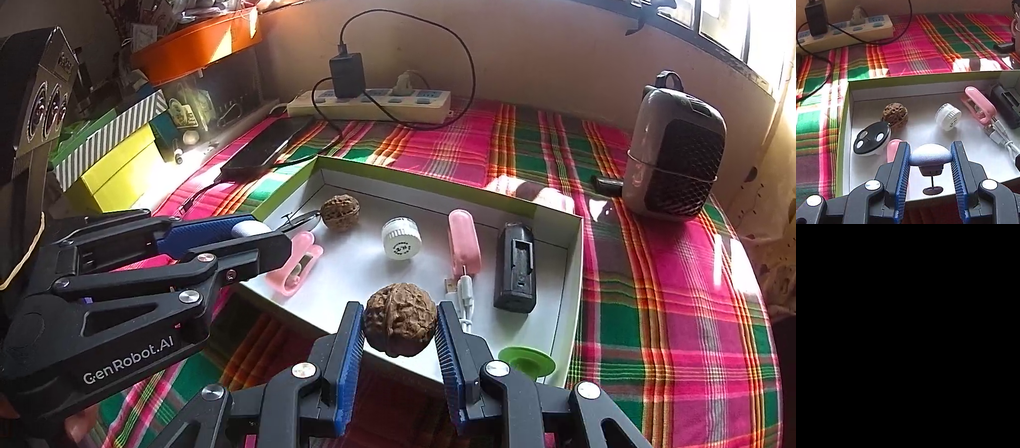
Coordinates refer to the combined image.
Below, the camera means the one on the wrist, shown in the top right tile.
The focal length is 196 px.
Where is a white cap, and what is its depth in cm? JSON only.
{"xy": [948, 116], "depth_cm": 20.6}
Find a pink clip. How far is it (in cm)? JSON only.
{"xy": [977, 104], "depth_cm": 22.5}
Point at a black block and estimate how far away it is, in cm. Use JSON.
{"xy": [1009, 105], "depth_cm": 22.9}
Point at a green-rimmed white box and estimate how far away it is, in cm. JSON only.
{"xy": [929, 78], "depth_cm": 24.4}
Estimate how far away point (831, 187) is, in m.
0.163
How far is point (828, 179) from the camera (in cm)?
16.9
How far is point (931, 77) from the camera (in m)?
0.244
